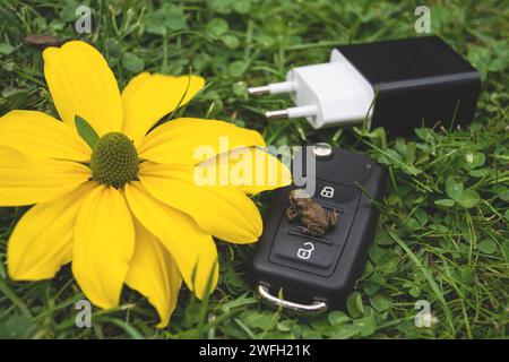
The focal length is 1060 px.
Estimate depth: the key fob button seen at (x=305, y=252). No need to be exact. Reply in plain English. 35 cm from the camera.
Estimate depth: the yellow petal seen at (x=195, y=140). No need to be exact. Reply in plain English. 36 cm from the camera.
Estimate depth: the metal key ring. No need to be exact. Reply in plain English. 35 cm from the camera.
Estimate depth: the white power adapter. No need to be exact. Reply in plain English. 40 cm from the camera.
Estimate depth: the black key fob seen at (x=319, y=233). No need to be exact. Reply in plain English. 36 cm from the camera.
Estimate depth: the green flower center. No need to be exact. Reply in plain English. 35 cm from the camera.
